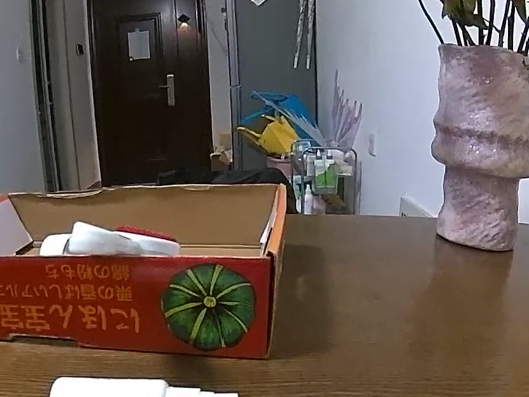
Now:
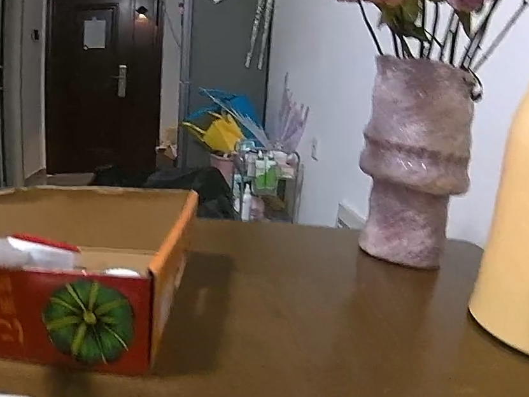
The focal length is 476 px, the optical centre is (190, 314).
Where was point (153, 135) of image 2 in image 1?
[206, 142]
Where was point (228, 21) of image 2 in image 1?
[272, 23]
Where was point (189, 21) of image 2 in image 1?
[233, 26]
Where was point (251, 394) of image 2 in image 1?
[365, 370]
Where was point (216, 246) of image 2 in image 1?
[303, 238]
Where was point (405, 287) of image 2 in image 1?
[483, 269]
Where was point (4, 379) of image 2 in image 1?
[122, 367]
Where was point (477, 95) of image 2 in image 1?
out of view
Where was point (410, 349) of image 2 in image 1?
[501, 324]
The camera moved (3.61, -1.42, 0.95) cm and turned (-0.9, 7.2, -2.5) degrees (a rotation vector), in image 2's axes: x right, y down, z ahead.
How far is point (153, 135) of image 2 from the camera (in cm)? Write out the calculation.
Same point in image 1: (206, 142)
Lens distortion: too large to triangulate
Depth ~ 448.9 cm
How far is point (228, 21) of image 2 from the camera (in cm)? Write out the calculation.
Same point in image 1: (272, 23)
Lens distortion: too large to triangulate
Depth ~ 255.2 cm
